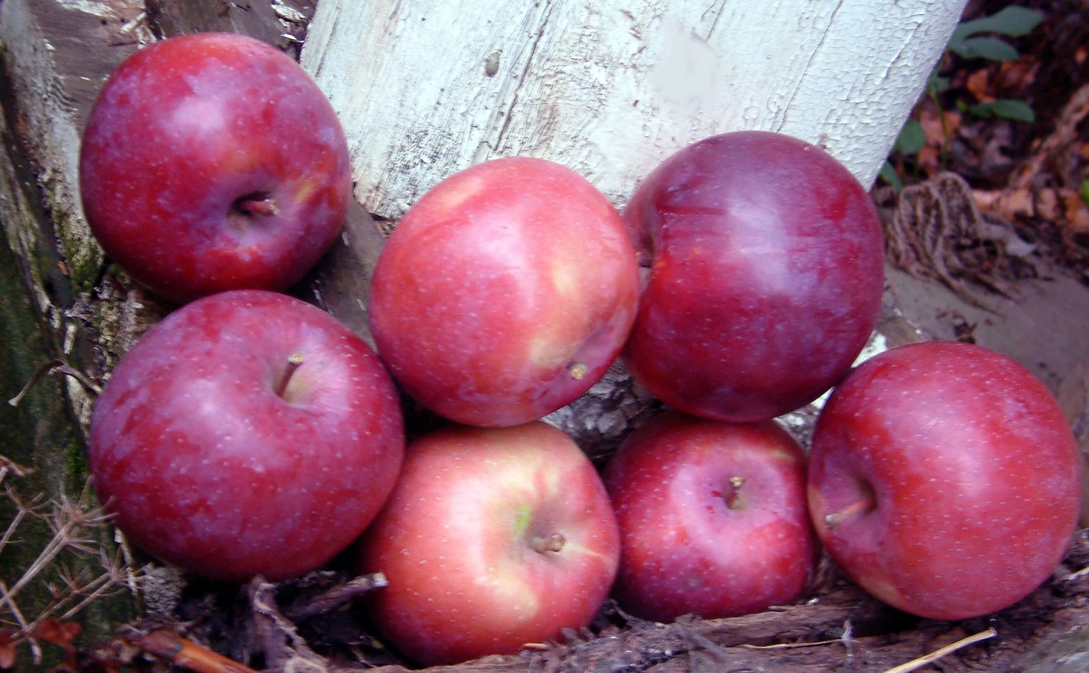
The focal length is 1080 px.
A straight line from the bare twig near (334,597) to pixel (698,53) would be 0.187 m long.
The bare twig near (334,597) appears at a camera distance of 0.273 m.
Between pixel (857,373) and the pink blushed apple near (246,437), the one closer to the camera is the pink blushed apple near (246,437).
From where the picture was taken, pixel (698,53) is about 0.322 m away.
